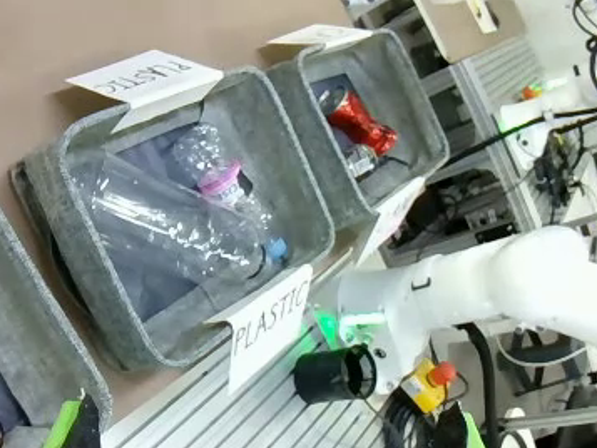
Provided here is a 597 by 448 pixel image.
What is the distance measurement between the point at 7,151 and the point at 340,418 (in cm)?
50.8

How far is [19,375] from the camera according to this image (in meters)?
0.406

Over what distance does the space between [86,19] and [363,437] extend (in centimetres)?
60.3

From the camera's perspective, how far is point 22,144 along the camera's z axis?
46.4 centimetres

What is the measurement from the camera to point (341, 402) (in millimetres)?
745

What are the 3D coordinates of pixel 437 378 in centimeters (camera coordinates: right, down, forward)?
(19.9, 21.4, 81.9)

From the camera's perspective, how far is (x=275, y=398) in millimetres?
666

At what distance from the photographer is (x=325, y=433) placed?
0.704m

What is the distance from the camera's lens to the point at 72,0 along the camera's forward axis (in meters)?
0.557

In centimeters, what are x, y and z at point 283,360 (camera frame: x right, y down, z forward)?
(-1.6, 15.9, 69.5)

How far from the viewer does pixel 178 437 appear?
554mm

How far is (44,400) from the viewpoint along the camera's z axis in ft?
1.323

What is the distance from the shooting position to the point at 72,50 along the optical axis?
536 mm

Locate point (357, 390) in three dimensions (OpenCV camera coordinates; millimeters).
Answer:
(69, 187, 665)
